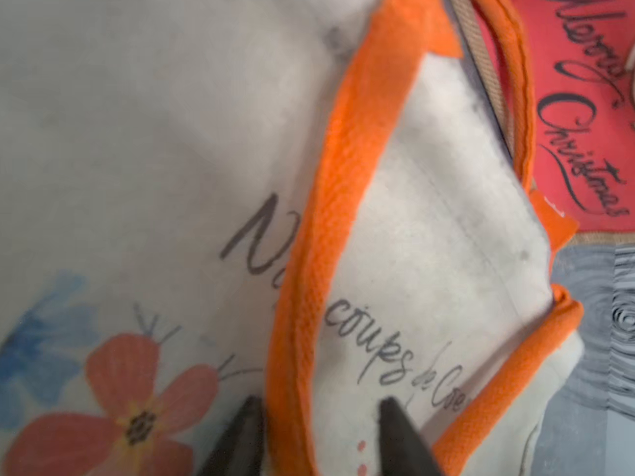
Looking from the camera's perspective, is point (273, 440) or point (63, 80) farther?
point (273, 440)

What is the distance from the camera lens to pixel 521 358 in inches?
6.59

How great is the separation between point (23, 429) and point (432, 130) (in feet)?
0.373

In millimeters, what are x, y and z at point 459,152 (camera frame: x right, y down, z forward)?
(45, -25, 102)

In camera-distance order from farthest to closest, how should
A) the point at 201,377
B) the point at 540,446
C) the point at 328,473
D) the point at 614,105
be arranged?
the point at 540,446
the point at 614,105
the point at 328,473
the point at 201,377

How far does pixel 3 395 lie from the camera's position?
64 mm

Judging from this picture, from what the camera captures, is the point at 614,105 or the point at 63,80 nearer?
the point at 63,80

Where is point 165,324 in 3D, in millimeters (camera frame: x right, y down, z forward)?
(-36, 19, 81)

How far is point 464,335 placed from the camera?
0.146 metres

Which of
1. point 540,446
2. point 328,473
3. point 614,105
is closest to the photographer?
point 328,473

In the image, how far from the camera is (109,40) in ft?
0.214

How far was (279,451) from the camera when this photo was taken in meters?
0.092

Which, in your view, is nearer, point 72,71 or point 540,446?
point 72,71

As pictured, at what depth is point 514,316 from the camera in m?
0.160

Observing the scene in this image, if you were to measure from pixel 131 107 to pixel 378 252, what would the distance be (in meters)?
0.076

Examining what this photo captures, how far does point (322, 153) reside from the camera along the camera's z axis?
0.080m

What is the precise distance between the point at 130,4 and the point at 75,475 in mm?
91

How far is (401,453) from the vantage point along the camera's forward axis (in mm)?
73

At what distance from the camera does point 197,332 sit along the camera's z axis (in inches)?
3.37

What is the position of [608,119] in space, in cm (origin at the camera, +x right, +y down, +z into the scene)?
(19.9, -7.6, 21.8)

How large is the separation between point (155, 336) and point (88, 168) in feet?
0.125

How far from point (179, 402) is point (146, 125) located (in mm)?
62

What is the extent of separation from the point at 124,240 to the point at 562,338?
0.207m
